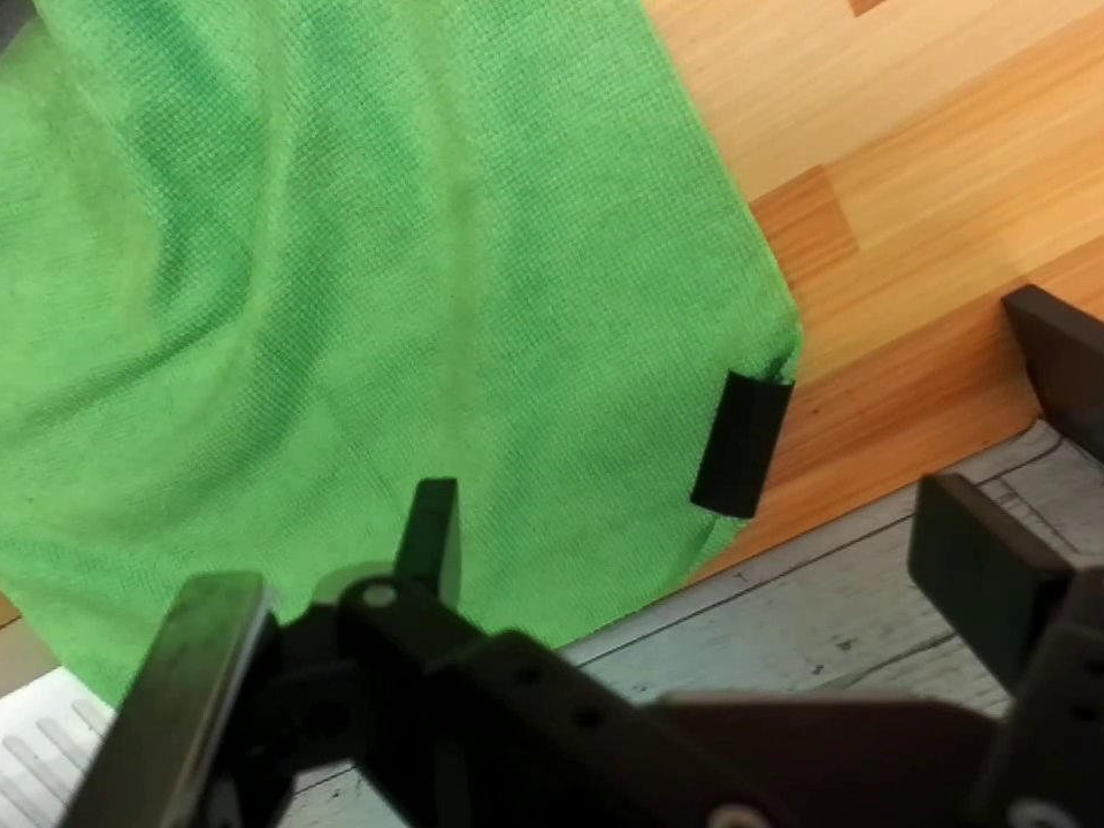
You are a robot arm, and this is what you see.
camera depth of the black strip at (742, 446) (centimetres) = 27.6
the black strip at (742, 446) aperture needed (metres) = 0.021
